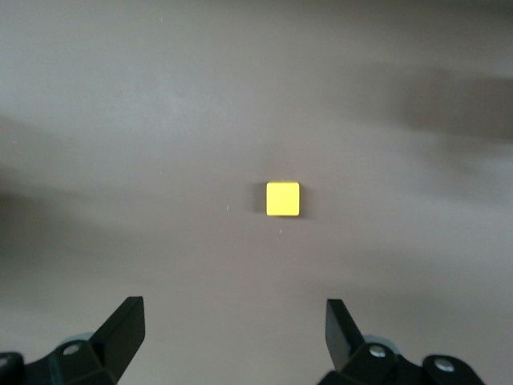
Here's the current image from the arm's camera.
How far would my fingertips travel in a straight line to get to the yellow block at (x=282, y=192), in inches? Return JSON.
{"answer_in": 12.6}
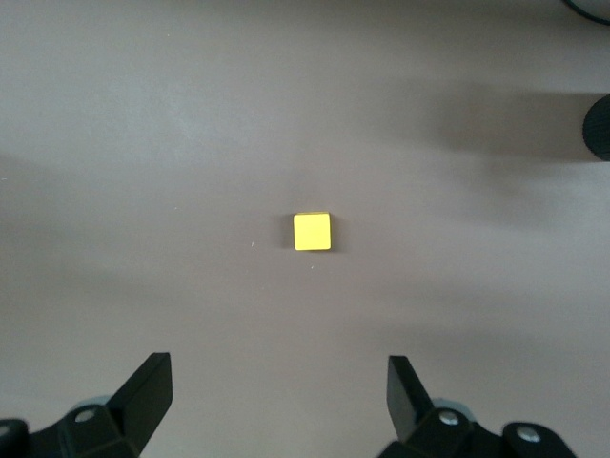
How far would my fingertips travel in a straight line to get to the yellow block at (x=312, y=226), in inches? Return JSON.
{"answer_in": 14.1}
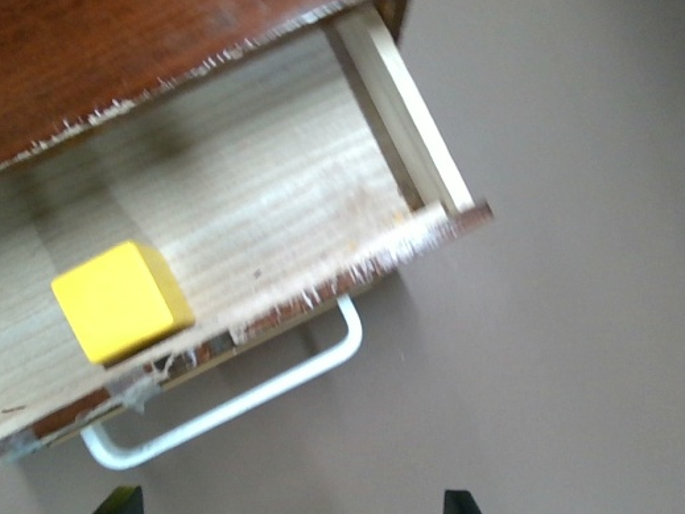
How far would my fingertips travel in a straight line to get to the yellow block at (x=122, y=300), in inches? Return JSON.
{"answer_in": 6.2}
